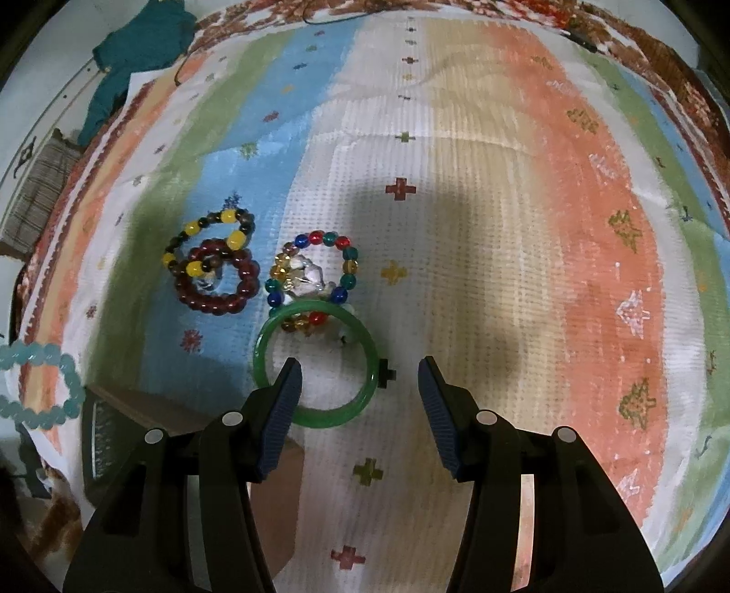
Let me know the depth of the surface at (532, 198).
165mm
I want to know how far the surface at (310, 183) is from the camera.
194mm
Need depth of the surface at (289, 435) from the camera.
147mm
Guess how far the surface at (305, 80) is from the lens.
249mm
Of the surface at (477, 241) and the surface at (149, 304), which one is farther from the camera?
the surface at (149, 304)
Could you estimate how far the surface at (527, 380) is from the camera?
135mm
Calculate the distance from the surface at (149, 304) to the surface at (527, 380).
287mm
